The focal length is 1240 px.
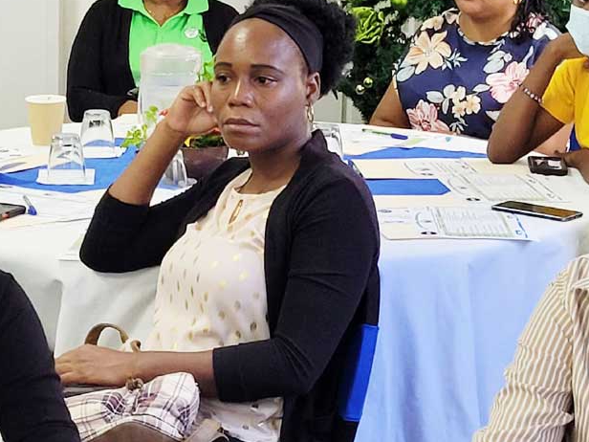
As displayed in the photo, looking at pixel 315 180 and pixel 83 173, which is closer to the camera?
pixel 315 180

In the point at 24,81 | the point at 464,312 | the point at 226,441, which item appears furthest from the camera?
the point at 24,81

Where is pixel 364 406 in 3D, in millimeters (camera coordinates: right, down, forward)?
(146, 384, 2573)

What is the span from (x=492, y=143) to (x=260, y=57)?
4.60 ft

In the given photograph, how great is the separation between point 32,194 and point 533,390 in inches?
68.0

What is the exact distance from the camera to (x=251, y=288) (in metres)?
2.18

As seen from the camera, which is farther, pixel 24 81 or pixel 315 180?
pixel 24 81

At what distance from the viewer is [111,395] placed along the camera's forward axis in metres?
2.01

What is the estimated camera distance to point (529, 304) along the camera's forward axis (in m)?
2.80

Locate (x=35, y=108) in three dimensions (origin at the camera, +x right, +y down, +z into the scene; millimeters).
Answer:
(-749, -325, 3553)

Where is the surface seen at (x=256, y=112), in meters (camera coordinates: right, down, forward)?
(-0.07, -0.20, 2.27)

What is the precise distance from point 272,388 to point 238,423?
11 cm

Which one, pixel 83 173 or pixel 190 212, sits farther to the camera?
pixel 83 173

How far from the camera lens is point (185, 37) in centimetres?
475

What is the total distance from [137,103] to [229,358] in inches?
94.7

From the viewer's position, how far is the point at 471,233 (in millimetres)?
2740

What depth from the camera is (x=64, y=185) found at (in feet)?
10.3

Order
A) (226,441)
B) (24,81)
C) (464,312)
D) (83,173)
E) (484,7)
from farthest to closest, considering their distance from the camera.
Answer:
(24,81) → (484,7) → (83,173) → (464,312) → (226,441)

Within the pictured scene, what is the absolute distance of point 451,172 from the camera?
3.43 m

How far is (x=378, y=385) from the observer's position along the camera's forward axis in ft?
8.60

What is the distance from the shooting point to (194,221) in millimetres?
2389

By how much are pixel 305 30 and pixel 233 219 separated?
39cm

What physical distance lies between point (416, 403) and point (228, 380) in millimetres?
681
